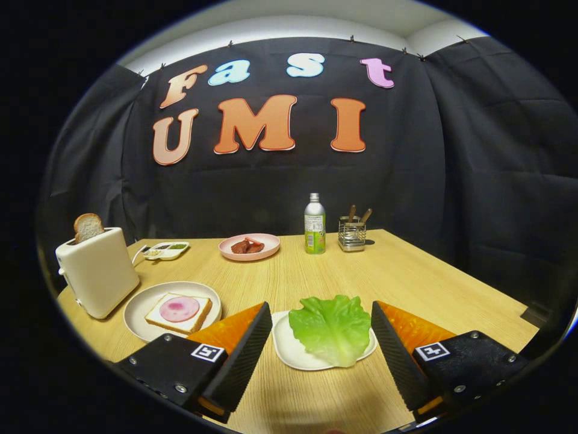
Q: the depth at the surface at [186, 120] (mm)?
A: I'd say 782 millimetres.
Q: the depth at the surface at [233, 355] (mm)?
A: I'd say 72 millimetres.
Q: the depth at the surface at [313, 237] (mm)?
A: I'd say 557 millimetres.
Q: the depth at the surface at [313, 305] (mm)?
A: I'd say 276 millimetres.
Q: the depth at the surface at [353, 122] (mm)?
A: I'd say 736 millimetres.
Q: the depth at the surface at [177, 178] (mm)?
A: I'd say 848 millimetres.
